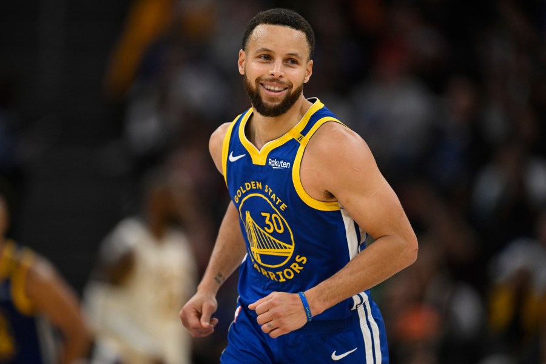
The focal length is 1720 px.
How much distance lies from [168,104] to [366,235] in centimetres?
1488

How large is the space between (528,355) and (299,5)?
1006 centimetres

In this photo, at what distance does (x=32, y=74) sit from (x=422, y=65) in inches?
279

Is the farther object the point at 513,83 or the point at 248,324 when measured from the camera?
the point at 513,83

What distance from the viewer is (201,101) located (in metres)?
24.0

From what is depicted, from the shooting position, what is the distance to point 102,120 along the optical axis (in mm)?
26875

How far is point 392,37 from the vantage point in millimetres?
23937

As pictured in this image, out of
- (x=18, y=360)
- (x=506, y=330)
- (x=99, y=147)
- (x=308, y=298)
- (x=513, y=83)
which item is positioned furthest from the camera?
(x=99, y=147)

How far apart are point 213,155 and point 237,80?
48.7 feet

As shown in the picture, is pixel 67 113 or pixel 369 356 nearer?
pixel 369 356

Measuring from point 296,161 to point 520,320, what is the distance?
35.4ft

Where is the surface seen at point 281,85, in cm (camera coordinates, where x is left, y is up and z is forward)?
(-4, 47, 833)

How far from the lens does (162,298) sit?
16.7 meters

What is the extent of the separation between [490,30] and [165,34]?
4743 mm

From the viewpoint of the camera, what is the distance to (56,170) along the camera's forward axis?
1037 inches

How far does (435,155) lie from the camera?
70.6 ft

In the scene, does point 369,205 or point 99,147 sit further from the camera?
point 99,147

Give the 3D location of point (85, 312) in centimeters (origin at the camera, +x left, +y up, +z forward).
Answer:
(196, -136, 1797)

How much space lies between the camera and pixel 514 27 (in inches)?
896

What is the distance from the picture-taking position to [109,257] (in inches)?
643

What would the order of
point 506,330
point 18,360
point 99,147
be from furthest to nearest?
1. point 99,147
2. point 506,330
3. point 18,360

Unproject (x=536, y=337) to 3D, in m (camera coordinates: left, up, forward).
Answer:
(-2.61, -1.54, 17.05)

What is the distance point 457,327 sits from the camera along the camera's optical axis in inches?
724
